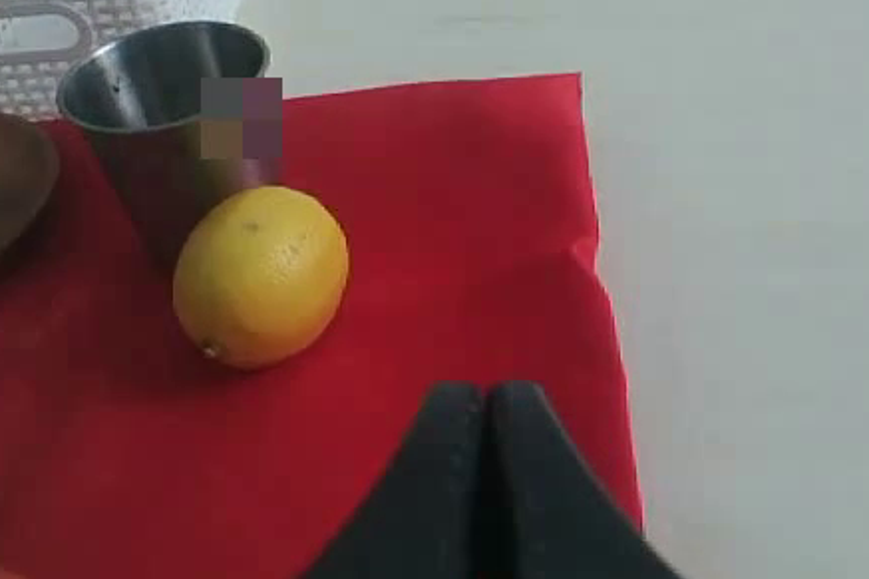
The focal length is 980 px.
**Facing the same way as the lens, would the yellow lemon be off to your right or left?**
Left

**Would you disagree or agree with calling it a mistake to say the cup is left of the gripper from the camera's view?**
Disagree

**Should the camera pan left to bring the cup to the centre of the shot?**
Yes

